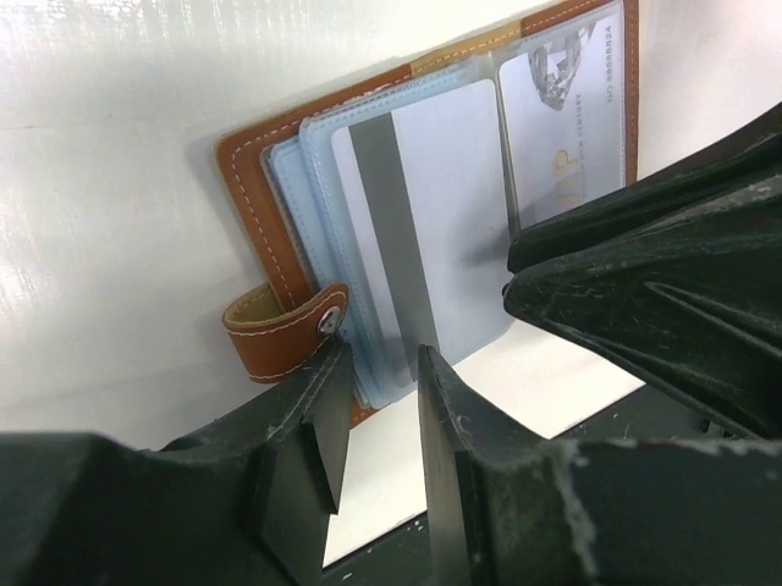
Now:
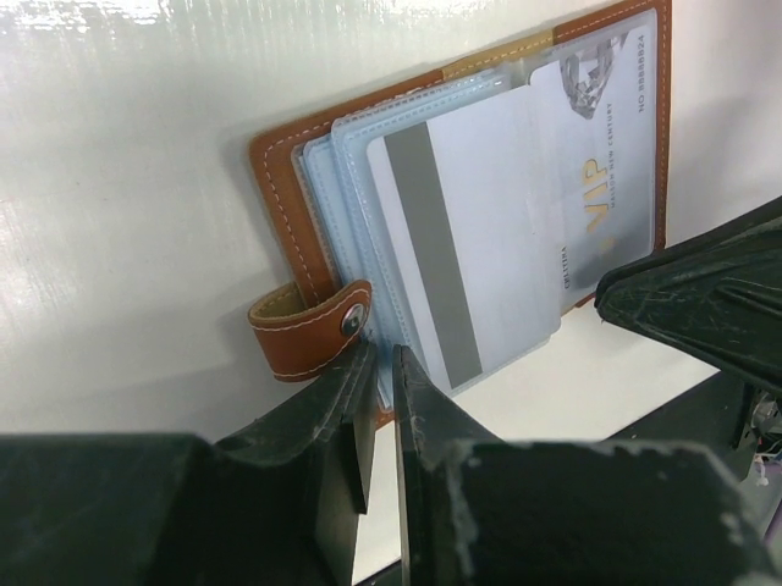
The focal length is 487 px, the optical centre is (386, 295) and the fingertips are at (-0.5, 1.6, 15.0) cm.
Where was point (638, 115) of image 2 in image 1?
[606, 105]
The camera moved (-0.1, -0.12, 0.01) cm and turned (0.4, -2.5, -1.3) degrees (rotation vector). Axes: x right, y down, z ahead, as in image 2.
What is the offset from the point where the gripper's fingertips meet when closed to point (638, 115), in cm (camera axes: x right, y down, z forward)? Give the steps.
In image 1: (606, 105)
Lens distortion: small
Without the rotation = (606, 105) rotated by (-0.4, 2.5, 1.3) degrees = (636, 110)
Shift in y = 110 - 115 = -5 px, too small to triangulate
Depth by eye ≈ 16.8 cm
Right of the camera ≈ 8.9 cm
Down from the camera ≈ -6.3 cm
Offset = (right, down, depth) - fingertips = (8.9, -6.3, 16.8) - (-0.5, 1.6, 15.0) = (9.4, -7.9, 1.8) cm
If I closed now, would that point be between the fingertips? no
